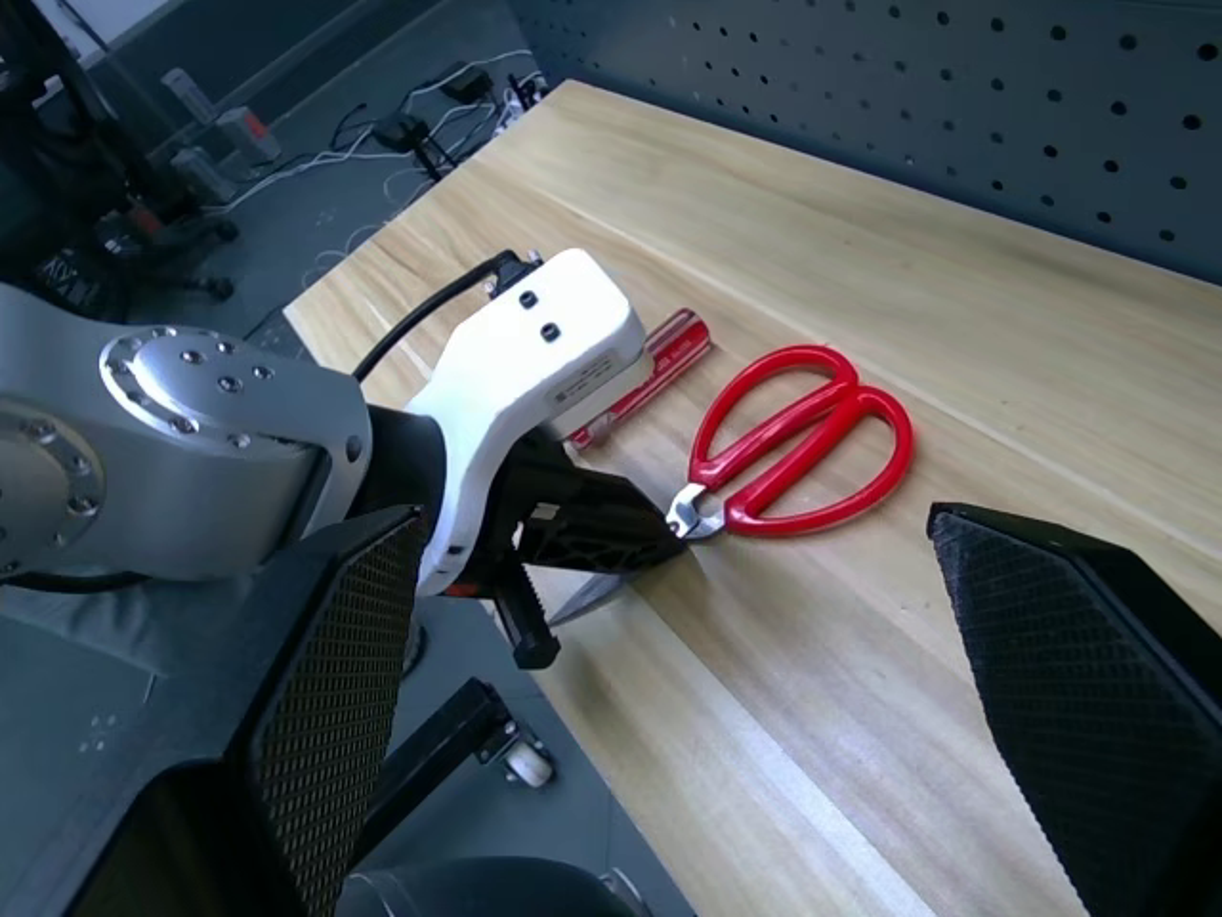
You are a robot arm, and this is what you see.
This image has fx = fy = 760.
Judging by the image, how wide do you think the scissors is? 88 millimeters
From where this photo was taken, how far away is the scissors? 304 millimeters
